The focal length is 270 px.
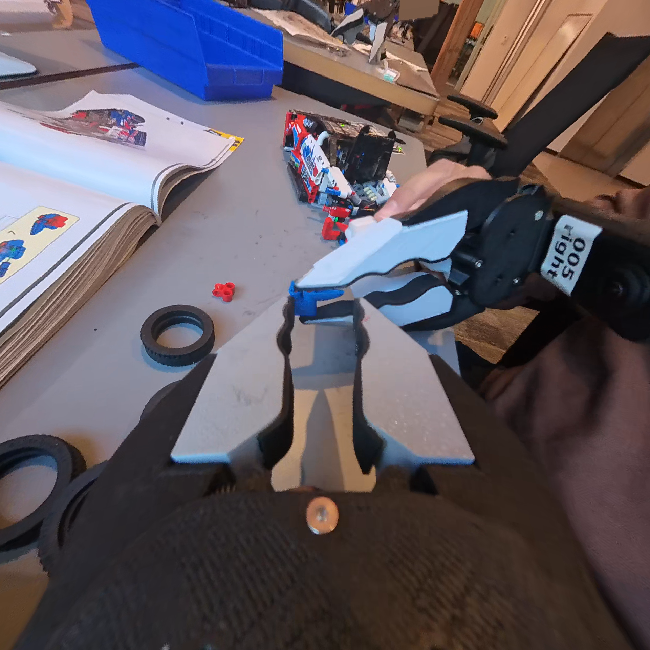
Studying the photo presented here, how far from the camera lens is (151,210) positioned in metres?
0.234

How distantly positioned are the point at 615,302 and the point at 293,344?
184 mm

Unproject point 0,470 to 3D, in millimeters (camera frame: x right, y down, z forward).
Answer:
(-146, 65, 123)

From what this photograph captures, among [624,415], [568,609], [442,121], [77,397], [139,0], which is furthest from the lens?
[442,121]

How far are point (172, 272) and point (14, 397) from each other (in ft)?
0.396

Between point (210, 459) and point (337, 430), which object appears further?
point (337, 430)

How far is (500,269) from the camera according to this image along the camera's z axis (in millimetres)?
177

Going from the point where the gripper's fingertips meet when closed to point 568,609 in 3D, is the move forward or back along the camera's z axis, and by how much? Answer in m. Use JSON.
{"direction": "back", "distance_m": 0.110}

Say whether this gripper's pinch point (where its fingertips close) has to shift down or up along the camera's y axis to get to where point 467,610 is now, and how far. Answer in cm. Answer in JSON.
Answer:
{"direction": "down", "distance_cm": 5.7}

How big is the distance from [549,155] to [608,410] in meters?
6.550

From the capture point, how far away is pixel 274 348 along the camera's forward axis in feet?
0.313

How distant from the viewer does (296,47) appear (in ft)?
1.982

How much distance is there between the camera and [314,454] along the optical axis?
164mm

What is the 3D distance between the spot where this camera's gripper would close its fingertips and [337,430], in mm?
87

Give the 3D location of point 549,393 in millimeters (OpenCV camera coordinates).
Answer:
(197, 60, 240)

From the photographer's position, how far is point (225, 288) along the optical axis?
0.218 meters

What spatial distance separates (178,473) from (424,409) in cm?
6.2

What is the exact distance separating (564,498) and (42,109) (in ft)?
2.133

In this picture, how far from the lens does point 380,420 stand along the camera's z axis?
2.81 inches

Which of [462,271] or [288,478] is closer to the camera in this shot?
[288,478]

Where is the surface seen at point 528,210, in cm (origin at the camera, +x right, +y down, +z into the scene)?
(11.8, -6.6, 15.8)

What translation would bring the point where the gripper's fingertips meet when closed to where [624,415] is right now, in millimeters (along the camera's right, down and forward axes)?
(209, 78, 38)

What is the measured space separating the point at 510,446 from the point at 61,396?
0.207m

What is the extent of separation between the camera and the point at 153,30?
44.8cm

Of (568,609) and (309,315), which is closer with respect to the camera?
(568,609)

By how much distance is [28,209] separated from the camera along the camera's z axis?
0.182 metres

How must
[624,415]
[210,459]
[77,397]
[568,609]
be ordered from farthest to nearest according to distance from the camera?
[624,415]
[77,397]
[210,459]
[568,609]
